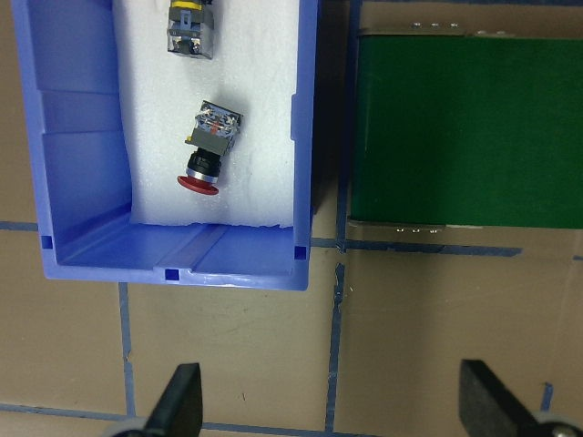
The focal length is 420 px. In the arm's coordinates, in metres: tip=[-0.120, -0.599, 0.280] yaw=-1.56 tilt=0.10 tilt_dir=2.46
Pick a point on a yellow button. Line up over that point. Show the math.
Yellow button: pixel (187, 27)
Where the gripper would land: (325, 223)
Error right in the picture ≈ -0.110 m
Error up in the picture ≈ 0.176 m
Picture right, in the arm's axes = (cos(yaw), sin(yaw)) = (cos(-1.56), sin(-1.56)) = (0.011, -1.000)
Picture up, in the arm's axes = (-sin(yaw), cos(yaw)) = (1.000, 0.011)
Move = error right × picture right + error up × picture up = -0.110 × (0.011, -1.000) + 0.176 × (1.000, 0.011) = (0.175, 0.112) m
Goal = tip + move = (-0.120, -0.599) + (0.175, 0.112) = (0.055, -0.487) m
Distance to move = √(0.175² + 0.112²) = 0.208 m
Lined up already (within 0.02 m)? 0.208 ≥ 0.02, so no
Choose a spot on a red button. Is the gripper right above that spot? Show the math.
Red button: pixel (208, 150)
Where the gripper would land: (325, 223)
Error right in the picture ≈ -0.101 m
Error up in the picture ≈ 0.078 m
Picture right, in the arm's axes = (cos(yaw), sin(yaw)) = (cos(-1.56), sin(-1.56)) = (0.011, -1.000)
Picture up, in the arm's axes = (-sin(yaw), cos(yaw)) = (1.000, 0.011)
Move = error right × picture right + error up × picture up = -0.101 × (0.011, -1.000) + 0.078 × (1.000, 0.011) = (0.077, 0.102) m
Goal = tip + move = (-0.120, -0.599) + (0.077, 0.102) = (-0.043, -0.497) m
Distance to move = √(0.077² + 0.102²) = 0.128 m
Lined up (within 0.02 m)? 0.128 ≥ 0.02, so no
